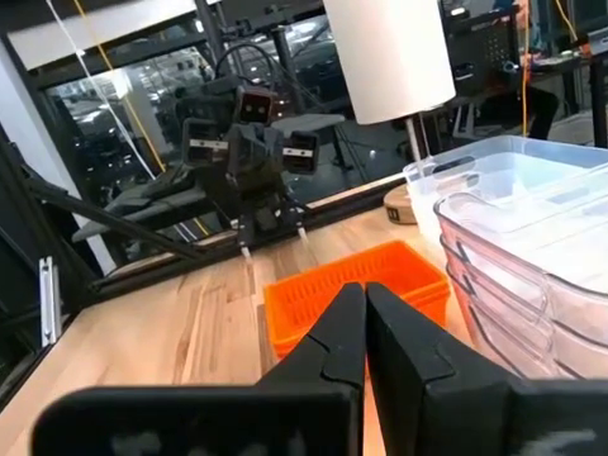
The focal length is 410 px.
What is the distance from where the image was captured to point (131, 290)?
0.780 metres

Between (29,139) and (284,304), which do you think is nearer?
(284,304)

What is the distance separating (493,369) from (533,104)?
3.204 m

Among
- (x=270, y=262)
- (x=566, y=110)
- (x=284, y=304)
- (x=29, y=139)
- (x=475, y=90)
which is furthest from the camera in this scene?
(x=566, y=110)

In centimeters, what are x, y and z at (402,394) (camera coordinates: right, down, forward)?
(1.7, 2.9, 7.0)

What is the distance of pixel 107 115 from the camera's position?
11.923 feet

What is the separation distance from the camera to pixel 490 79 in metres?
2.312

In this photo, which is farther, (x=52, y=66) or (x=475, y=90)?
(x=52, y=66)

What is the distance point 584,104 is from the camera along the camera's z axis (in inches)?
163.61

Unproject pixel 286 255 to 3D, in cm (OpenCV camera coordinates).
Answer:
(-2.8, 4.6, 70.6)

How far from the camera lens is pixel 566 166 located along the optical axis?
1.287 feet

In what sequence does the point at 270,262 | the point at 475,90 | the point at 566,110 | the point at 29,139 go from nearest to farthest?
the point at 270,262, the point at 475,90, the point at 29,139, the point at 566,110

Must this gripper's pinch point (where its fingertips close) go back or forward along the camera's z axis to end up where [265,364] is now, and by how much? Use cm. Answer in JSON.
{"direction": "forward", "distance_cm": 32.3}

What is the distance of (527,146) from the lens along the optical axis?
0.446 metres

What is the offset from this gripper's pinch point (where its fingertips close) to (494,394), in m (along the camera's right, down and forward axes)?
(0.002, -0.002, -0.069)

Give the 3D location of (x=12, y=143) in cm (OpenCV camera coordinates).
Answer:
(-47.7, -13.8, 69.7)

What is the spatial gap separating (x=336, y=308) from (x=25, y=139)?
4.082 meters

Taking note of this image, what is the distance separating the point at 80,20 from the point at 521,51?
3357 millimetres

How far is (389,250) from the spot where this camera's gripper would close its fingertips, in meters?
0.339

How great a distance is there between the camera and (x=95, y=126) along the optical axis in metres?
3.646

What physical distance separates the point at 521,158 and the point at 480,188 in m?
0.060

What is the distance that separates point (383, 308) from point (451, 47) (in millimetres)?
2491

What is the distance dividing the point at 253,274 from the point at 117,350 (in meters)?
0.220

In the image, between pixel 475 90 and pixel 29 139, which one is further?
pixel 29 139

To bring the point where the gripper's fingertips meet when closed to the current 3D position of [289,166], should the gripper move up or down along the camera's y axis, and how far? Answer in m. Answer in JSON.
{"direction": "up", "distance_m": 0.109}

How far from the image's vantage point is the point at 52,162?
353.2 centimetres

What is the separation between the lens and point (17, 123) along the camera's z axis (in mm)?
3381
